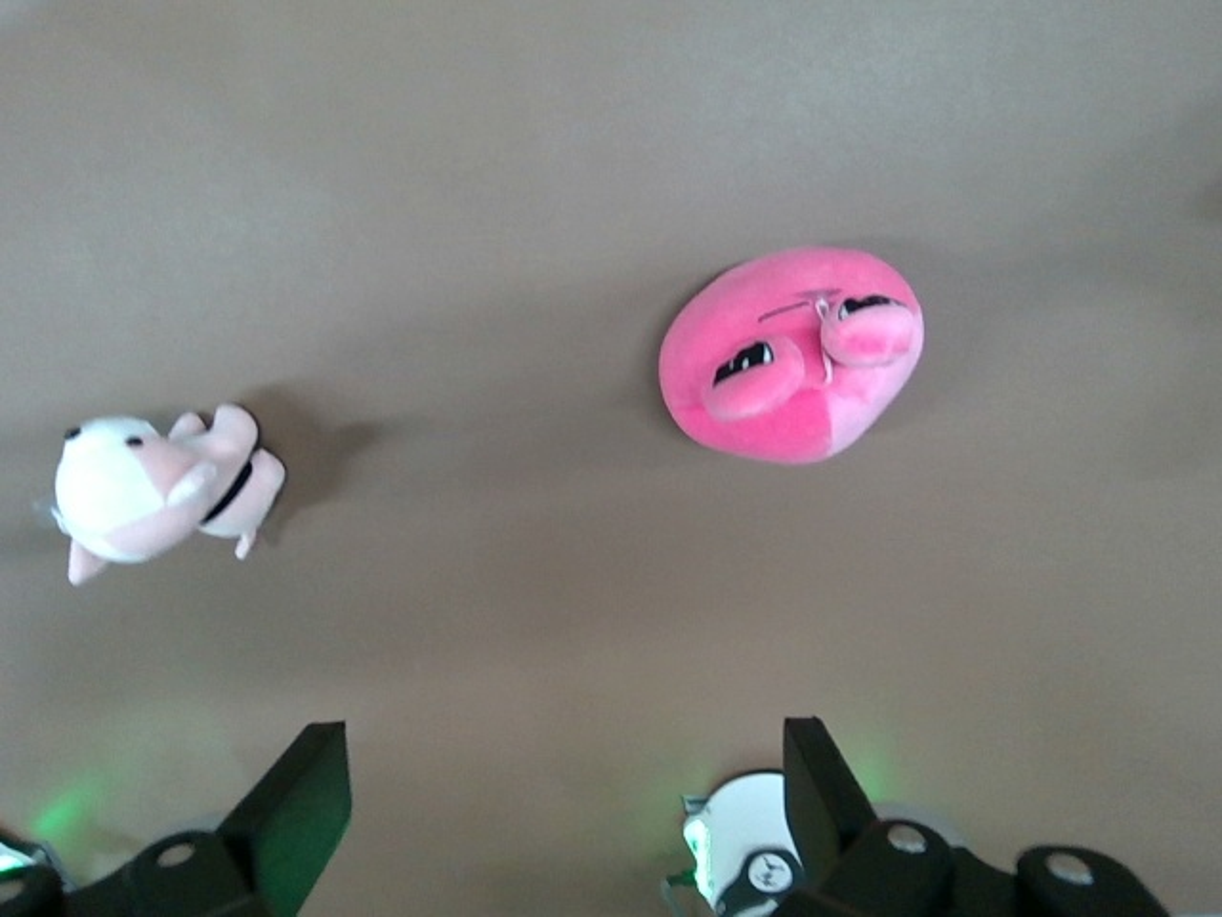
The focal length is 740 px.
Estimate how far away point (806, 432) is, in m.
0.496
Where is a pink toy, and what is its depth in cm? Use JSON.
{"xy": [791, 352], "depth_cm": 43.4}
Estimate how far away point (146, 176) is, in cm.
63.1
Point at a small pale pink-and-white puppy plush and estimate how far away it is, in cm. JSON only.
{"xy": [138, 488], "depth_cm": 57.1}
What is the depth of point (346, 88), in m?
0.583
